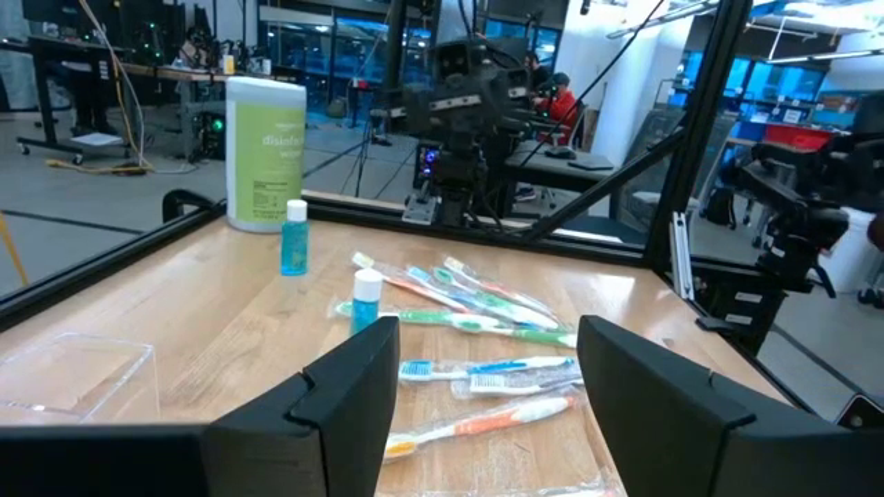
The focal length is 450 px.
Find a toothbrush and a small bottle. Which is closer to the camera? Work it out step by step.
Toothbrush: pixel (535, 409), depth: about 36.9 cm
Small bottle: pixel (296, 228), depth: about 52.7 cm
Comparison: 36.9 < 52.7
Closer: toothbrush
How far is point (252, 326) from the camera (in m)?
0.431
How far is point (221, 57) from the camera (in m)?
4.604
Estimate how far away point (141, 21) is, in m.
3.835
